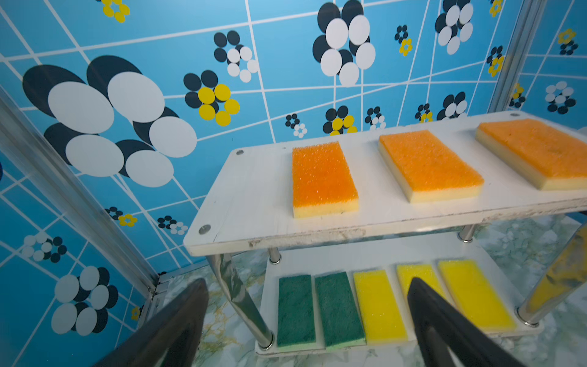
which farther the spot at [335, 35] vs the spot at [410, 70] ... the spot at [410, 70]
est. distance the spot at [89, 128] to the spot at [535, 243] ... 41.3 in
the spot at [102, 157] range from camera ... 17.2 in
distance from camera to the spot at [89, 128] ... 16.0 in
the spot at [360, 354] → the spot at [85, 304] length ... 22.3 in
